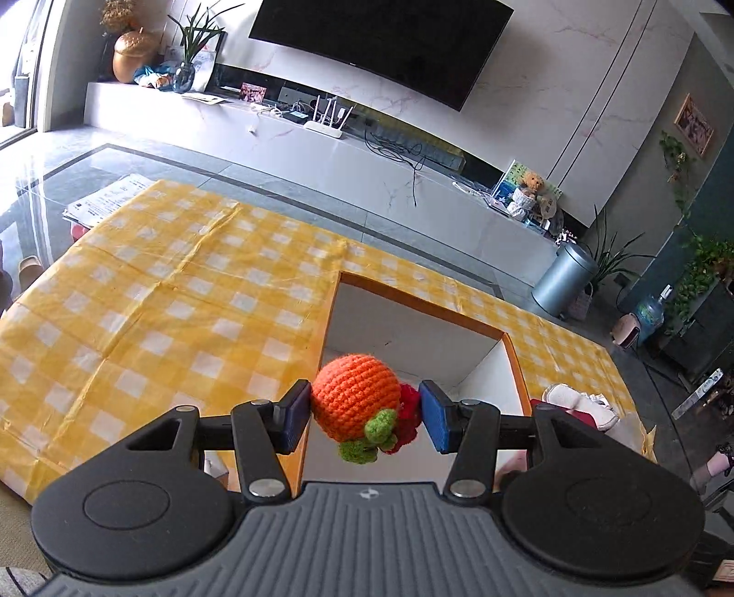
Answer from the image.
Query: which is nearer, the crocheted orange fruit at [353, 394] or the yellow checked tablecloth at [160, 285]
Result: the crocheted orange fruit
Query: What's the as-the-crow-flies distance from the open orange-rimmed box at [426, 307] to the yellow checked tablecloth at [160, 285]?
Result: 0.33 m
Query: Between the open orange-rimmed box at [426, 307] and point [338, 54], which is further from where the shot was taken?
Result: point [338, 54]
Query: Work out which of point [251, 97] and point [192, 267] is closer to the camera.
Result: point [192, 267]
